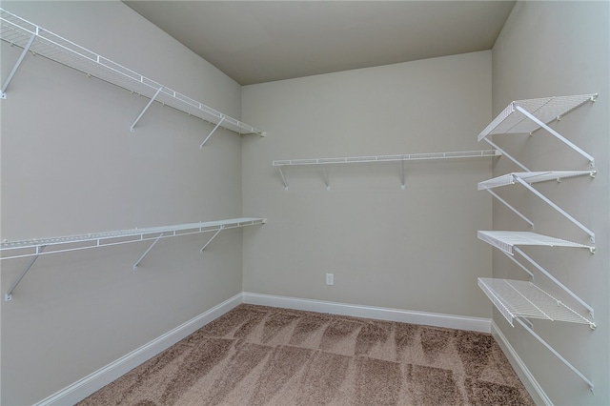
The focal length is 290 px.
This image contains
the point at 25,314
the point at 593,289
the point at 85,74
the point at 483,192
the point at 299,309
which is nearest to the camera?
the point at 593,289

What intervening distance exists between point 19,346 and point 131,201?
882 millimetres

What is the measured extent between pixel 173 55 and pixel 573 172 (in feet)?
8.36

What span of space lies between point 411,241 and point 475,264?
21.2 inches

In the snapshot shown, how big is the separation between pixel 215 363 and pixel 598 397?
195cm

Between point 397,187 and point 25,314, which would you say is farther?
point 397,187

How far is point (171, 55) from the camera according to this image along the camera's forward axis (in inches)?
85.9

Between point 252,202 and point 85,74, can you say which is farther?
point 252,202

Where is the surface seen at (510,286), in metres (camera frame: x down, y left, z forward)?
(0.46, -1.14, 1.58)

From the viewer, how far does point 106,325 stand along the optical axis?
171cm

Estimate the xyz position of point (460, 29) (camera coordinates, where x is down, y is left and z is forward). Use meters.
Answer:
(-1.26, -1.13, 2.07)

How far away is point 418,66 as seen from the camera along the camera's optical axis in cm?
255

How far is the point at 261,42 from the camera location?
2.26 metres

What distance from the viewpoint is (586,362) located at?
1.12 meters

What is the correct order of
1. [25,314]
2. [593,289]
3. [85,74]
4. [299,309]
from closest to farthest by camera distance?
[593,289] → [25,314] → [85,74] → [299,309]

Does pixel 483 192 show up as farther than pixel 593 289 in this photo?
Yes

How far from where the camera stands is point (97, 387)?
1649 mm

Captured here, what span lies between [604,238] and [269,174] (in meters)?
2.53

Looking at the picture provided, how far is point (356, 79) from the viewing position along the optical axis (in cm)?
273

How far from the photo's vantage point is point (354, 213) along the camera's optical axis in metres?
2.75

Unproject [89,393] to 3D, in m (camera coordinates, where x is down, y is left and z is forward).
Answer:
(1.07, 1.22, 1.60)

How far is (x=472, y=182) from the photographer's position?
95.2 inches

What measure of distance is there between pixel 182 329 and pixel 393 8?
279 cm
